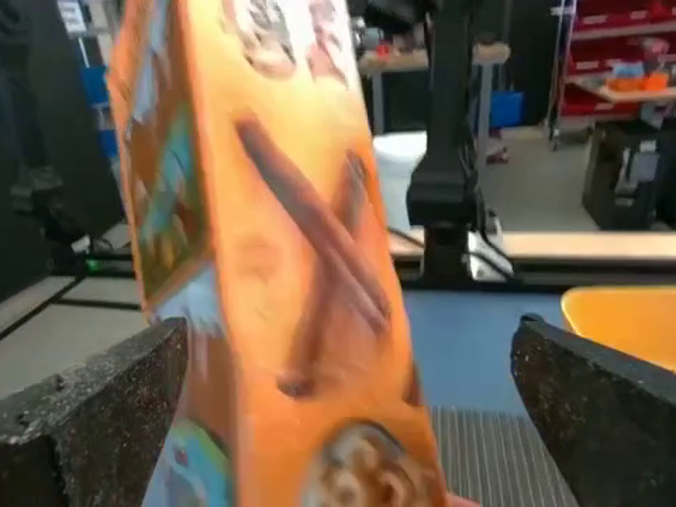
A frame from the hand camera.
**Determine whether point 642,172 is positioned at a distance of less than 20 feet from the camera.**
Yes.

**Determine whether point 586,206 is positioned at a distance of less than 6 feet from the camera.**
No.

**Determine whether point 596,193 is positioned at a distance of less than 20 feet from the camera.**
Yes.

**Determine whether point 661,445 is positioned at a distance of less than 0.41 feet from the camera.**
Yes.

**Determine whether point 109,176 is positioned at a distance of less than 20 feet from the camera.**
Yes.

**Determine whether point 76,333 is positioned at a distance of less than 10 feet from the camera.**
Yes.

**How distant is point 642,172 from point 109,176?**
Around 10.3 feet.

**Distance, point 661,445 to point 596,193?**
Around 10.2 feet.

